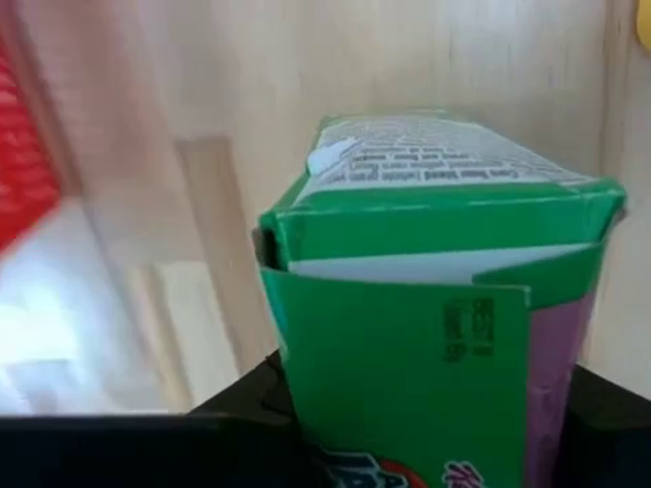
How far would I have to move to get from the spot at [137, 145] to the green box at pixel [431, 271] in a straight line? Answer in a sentence.
=> A string stretched from the spot at [137, 145] to the green box at pixel [431, 271] would measure 6.6in.
Is the green box at pixel [431, 271] at a shallower depth than the spot at [90, 175]? Answer yes or no.
=> Yes.
How far into the scene is the spot at [137, 145], counting from the camera? Answer in a sentence.
=> From the viewpoint of this photo, the spot at [137, 145] is 7.3in away.
Depth of the spot at [583, 166] from the viewer? Answer in a sentence.
=> The distance between the lens and the spot at [583, 166] is 6.2in.
What's the straight distance from the spot at [573, 76] over to the spot at [90, 175]? Answer in a sentence.
=> The actual distance between the spot at [573, 76] and the spot at [90, 175] is close to 7.7in.
What depth would a depth sensor at the camera report for the spot at [524, 83]? Answer in a sentence.
=> The estimated depth of the spot at [524, 83] from the camera is 6.0in.
Find the depth of the spot at [516, 23]. Answer in a sentence.
=> The camera sees the spot at [516, 23] at a depth of 5.7in.
